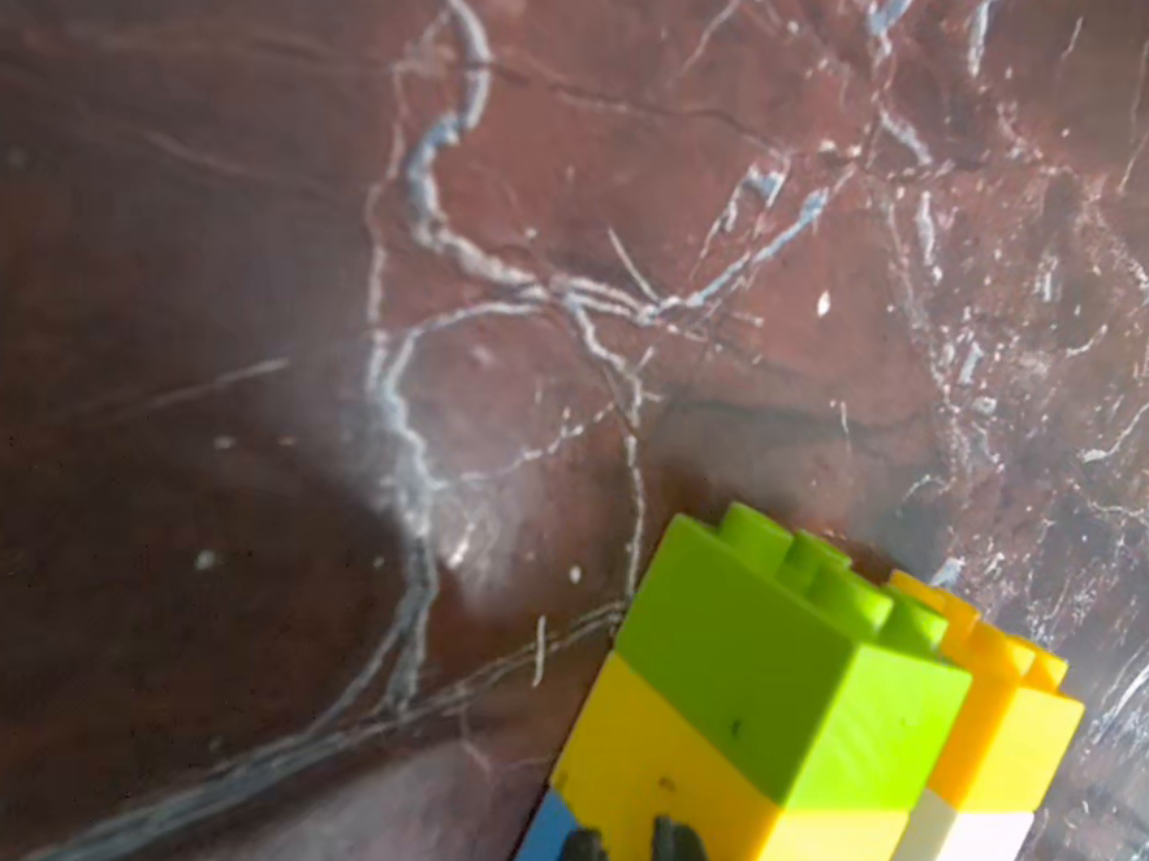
- Width across the lime green brick seen at <781, 650>, please. (Unit: inches) Tell me briefly.
- Roughly 1 in.
- What's the depth to the lime green brick seen at <781, 650> (inches)? Tell me briefly.
- Roughly 4 in from the viewpoint.
